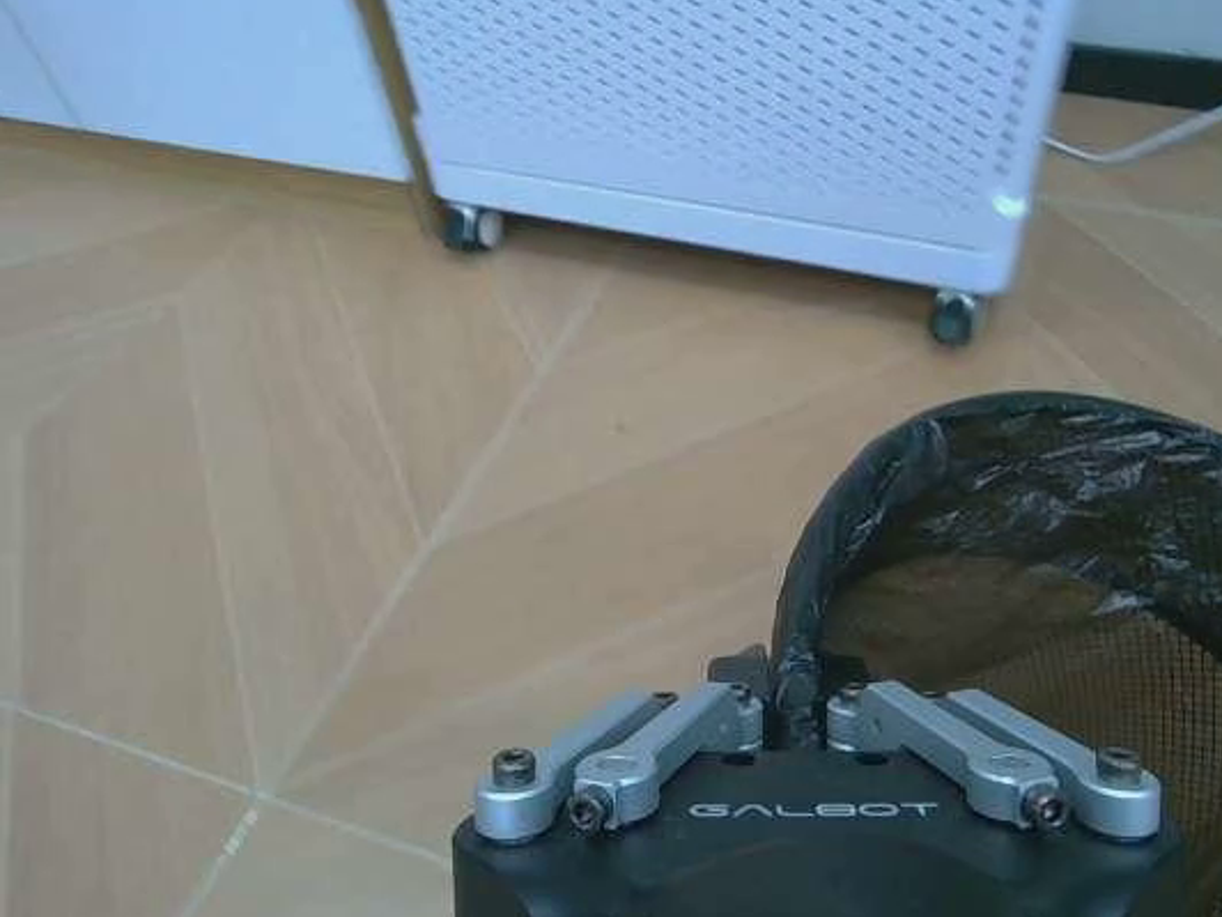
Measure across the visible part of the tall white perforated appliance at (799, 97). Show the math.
Actual span ≈ 53.6 cm
Edges: (416, 97), (1053, 97)
Apparent span = 1053 - 416 = 637 px
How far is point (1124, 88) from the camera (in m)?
1.068
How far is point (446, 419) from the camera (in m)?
0.766
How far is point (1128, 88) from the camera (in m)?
1.066
